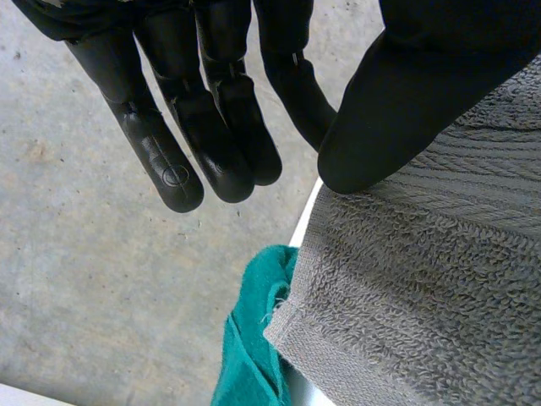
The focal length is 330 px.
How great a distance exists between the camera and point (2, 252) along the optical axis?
0.474m

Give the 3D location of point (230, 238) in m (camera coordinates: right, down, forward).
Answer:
(-0.067, 0.053, 0.546)

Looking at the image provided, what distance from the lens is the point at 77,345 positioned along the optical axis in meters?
0.497

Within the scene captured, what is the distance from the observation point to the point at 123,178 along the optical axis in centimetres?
50.9

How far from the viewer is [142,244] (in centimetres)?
51.6

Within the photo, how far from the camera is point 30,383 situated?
1.587 feet

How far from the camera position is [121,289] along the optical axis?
0.510 meters

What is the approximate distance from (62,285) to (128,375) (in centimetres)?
17.1

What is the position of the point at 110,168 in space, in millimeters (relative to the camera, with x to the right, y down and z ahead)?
(-246, -57, 505)

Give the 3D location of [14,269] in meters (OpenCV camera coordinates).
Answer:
(-0.373, 0.092, 0.478)

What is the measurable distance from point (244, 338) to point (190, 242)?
0.809ft

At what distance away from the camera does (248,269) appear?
36.7 cm

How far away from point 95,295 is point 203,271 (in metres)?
0.165

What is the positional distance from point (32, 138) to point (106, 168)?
110 millimetres

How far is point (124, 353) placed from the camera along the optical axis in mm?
512

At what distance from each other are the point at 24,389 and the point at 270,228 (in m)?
0.434

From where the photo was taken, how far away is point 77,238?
495 mm

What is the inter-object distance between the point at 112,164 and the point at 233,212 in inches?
7.86
